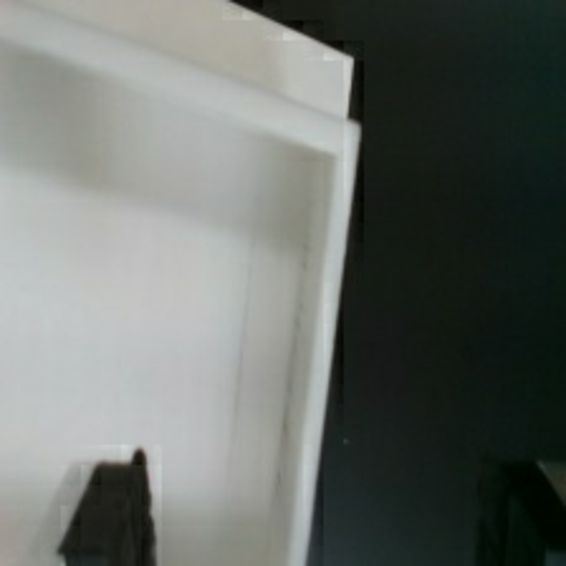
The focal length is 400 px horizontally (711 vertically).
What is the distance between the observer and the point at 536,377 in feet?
0.740

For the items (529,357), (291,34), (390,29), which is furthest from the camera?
(529,357)

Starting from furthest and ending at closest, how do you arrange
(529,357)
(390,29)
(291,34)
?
(529,357) → (390,29) → (291,34)

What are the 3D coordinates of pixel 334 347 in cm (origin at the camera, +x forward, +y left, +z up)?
(20.5, -2.5, -2.0)

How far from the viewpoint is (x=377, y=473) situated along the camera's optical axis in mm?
217

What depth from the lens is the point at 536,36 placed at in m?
0.207

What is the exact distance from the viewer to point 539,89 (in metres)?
0.209

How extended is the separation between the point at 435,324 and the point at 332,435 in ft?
0.211

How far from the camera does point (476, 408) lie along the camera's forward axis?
0.222 m

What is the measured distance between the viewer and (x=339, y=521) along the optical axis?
0.216m

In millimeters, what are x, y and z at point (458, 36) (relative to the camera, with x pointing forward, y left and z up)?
(199, -85, 68)

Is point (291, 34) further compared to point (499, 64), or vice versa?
point (499, 64)

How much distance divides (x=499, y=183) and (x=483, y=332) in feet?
0.149

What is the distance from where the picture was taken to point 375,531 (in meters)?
0.219

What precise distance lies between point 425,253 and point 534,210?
0.206 feet

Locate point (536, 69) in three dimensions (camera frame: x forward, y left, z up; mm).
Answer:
(208, -130, 61)

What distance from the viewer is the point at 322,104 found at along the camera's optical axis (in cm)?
17.2

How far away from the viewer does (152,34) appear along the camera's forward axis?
15.8 cm

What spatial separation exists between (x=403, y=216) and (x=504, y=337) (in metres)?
0.072

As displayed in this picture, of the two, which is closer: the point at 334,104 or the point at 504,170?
the point at 334,104

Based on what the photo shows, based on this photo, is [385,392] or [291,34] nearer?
[291,34]
